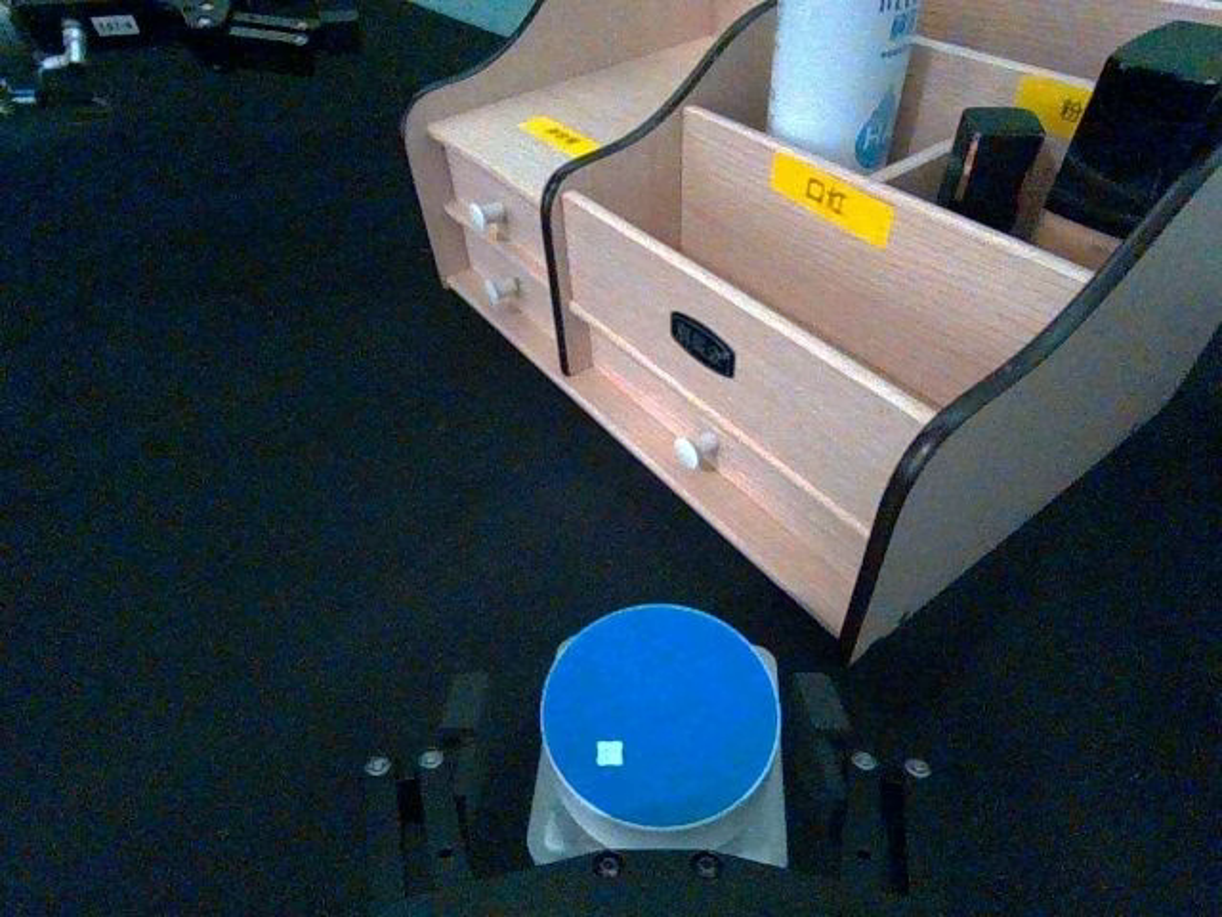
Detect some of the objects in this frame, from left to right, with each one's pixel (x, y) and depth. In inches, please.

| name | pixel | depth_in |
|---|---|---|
| white bottle | [839, 65] | 9.2 |
| wooden storage organizer | [865, 384] | 7.3 |
| black box | [993, 151] | 8.3 |
| black box | [1154, 109] | 6.9 |

